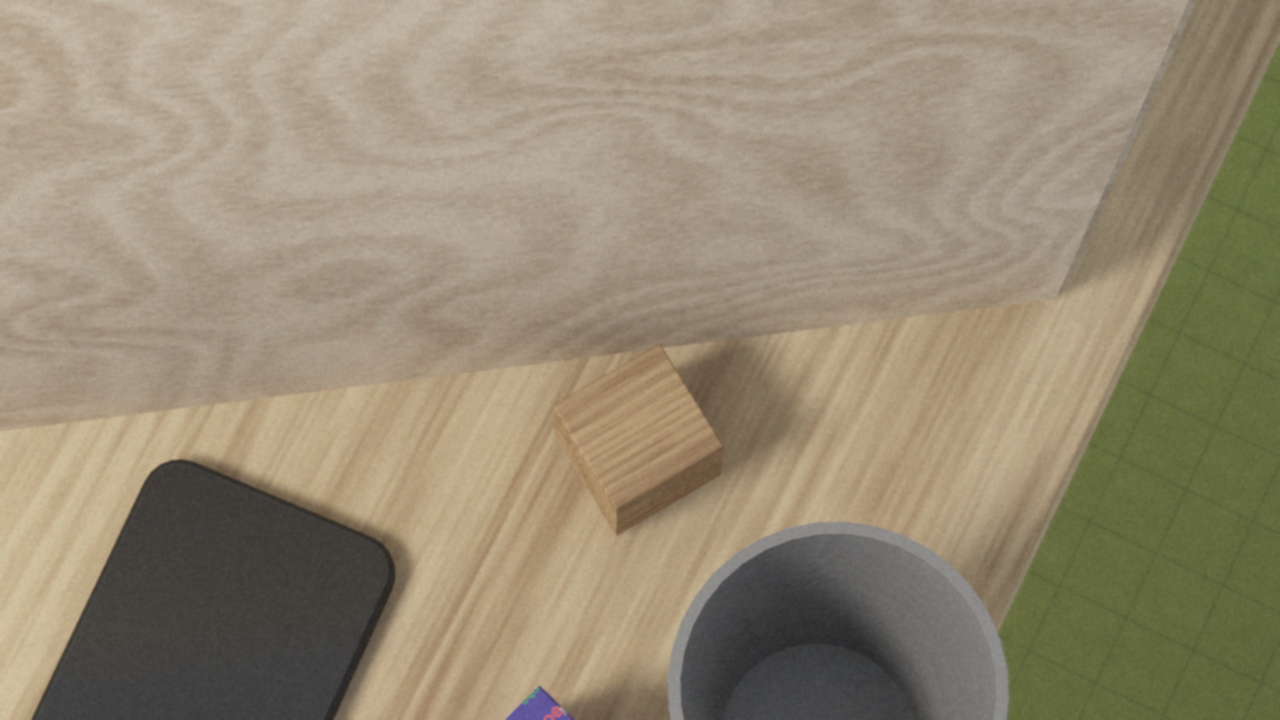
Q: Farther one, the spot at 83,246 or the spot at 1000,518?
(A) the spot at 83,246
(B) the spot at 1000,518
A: (B) the spot at 1000,518
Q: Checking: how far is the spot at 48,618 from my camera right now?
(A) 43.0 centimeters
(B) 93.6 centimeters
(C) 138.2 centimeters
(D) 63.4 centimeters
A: (B) 93.6 centimeters
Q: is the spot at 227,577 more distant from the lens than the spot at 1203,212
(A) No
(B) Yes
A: (A) No
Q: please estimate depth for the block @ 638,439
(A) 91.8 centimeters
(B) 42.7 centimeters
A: (A) 91.8 centimeters
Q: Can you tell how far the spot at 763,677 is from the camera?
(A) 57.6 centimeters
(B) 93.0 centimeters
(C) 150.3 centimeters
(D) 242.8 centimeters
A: (B) 93.0 centimeters
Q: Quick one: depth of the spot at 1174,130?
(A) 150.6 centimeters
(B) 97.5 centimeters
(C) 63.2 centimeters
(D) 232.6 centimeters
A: (B) 97.5 centimeters
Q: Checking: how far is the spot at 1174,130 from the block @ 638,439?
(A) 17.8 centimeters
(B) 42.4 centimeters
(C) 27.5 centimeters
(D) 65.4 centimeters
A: (A) 17.8 centimeters
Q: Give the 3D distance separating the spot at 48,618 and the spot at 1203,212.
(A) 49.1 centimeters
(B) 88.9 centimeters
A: (B) 88.9 centimeters
